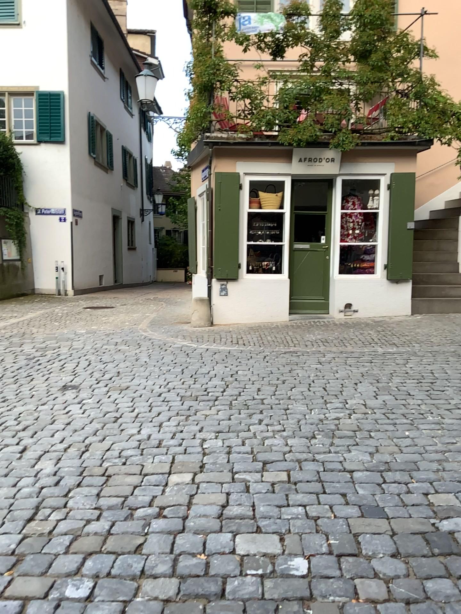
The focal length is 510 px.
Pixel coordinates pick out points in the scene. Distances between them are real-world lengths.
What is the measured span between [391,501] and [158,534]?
1.19 metres

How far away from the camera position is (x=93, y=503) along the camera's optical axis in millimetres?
2670

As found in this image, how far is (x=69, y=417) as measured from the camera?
3990 mm

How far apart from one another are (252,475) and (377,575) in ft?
3.29

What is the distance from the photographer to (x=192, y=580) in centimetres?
205

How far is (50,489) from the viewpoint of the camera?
284cm

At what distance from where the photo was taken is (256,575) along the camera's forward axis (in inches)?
81.5

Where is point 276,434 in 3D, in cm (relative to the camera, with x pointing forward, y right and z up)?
(356, 31, -90)

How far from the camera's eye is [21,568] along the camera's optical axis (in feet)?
7.08

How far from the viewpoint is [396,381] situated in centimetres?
478

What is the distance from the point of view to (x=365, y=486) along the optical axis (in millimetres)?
2789

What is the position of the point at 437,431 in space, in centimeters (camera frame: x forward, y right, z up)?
(353, 142, -88)

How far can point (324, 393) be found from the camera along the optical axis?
4484 mm

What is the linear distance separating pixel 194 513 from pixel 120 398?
6.79ft

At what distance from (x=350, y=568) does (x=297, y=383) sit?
2.71 meters

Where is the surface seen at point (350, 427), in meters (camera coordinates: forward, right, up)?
(3.67, 0.86, -0.88)
